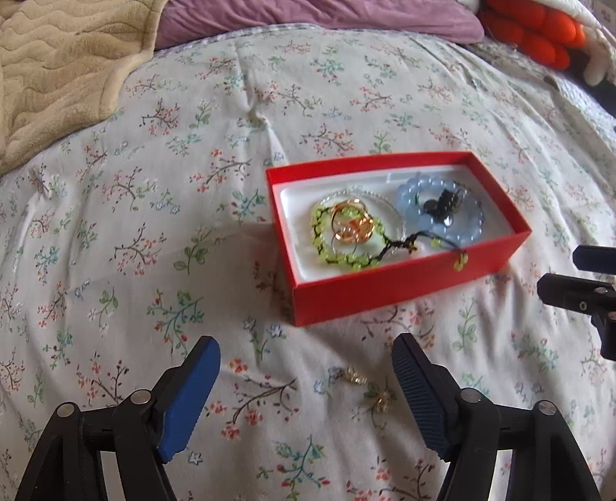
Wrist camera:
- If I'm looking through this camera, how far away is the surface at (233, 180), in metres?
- Roughly 0.25 m from the viewpoint.
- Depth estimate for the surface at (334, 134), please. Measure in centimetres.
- Approximately 28 cm.
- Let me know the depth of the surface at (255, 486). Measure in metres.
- It's roughly 0.13 m from the lens.
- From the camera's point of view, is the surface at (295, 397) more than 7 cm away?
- Yes.
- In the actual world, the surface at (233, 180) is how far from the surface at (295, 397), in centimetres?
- 19 cm or so.
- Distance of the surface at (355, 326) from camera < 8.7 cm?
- No.
